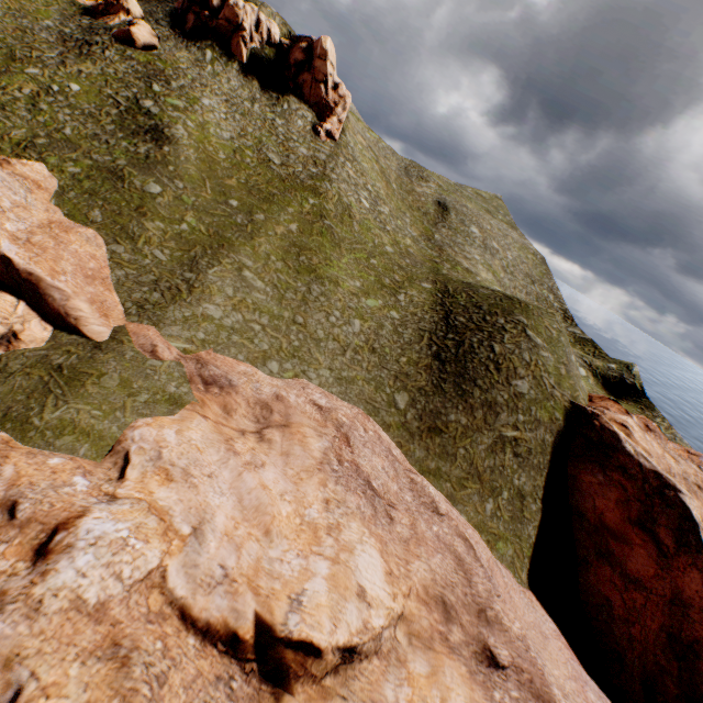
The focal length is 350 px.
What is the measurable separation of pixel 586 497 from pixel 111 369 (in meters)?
34.0

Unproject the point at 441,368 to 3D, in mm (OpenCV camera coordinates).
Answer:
(7589, 1443, 29797)

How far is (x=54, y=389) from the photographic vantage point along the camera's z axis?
1747 cm

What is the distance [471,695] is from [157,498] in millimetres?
16271

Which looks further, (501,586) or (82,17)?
(82,17)

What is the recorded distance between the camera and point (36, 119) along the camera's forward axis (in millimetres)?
29281

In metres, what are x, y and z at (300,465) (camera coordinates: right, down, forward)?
(-2.85, 6.34, 19.59)

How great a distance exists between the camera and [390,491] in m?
21.0

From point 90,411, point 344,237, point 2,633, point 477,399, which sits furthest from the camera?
point 344,237

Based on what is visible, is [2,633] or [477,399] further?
[477,399]

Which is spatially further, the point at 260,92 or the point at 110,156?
the point at 260,92

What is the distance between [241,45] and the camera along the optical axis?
1694 inches

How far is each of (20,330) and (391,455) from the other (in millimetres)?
22307

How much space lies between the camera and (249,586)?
1421 centimetres

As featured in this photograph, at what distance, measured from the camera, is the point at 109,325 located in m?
20.7

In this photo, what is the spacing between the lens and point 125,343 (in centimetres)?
2036

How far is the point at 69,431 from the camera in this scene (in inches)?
650

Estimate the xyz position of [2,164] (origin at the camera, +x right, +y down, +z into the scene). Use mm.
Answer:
(-24293, -13046, 24484)

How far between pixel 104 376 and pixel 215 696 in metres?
15.1

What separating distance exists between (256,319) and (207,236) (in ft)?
29.8

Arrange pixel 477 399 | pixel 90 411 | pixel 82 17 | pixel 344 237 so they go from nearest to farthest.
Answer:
pixel 90 411 → pixel 477 399 → pixel 344 237 → pixel 82 17

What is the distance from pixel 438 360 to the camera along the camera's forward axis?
99.1 feet

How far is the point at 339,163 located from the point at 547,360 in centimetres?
3435
